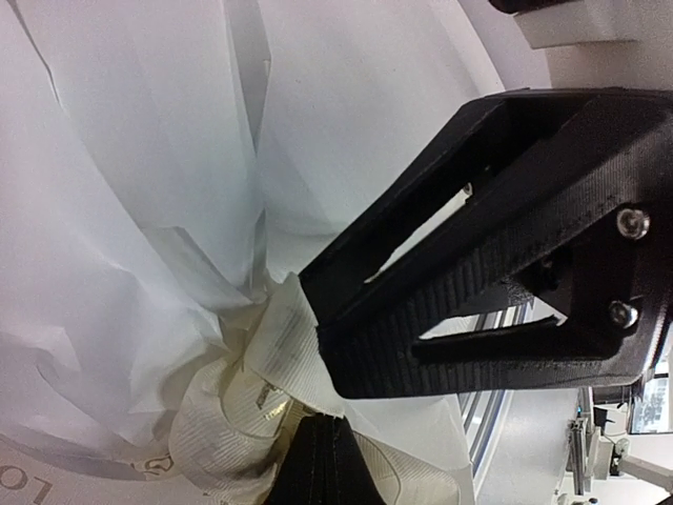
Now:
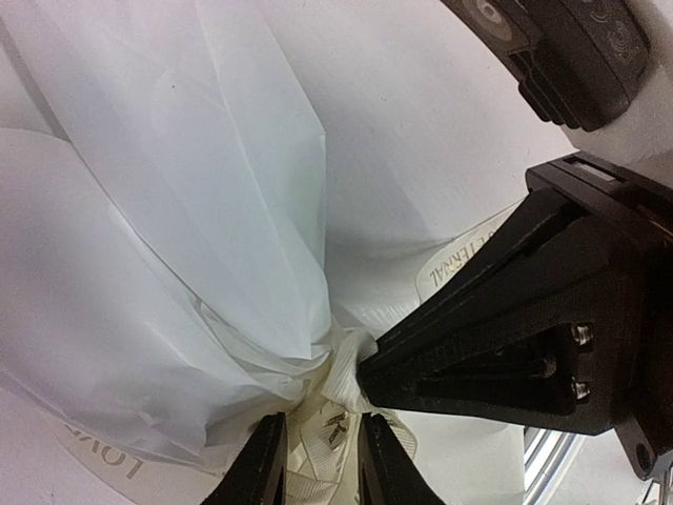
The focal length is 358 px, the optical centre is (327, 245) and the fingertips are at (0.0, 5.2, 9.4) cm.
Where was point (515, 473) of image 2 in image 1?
[457, 445]
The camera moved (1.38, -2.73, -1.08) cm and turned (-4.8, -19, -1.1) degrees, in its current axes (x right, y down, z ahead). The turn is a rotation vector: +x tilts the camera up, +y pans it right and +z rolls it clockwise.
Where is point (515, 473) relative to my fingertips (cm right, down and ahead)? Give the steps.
Same point in image 1: (457, 445)
Lens distortion: too large to triangulate
Depth by eye ~ 14.2 cm
Right of the camera ~ 9.8 cm
Down from the camera ~ 11.8 cm
From the fingertips = (right, down, depth) - fingertips = (9.8, 11.8, 14.2) - (0.0, 5.2, 9.4) = (9.8, 6.6, 4.8) cm
Between the fingers? no
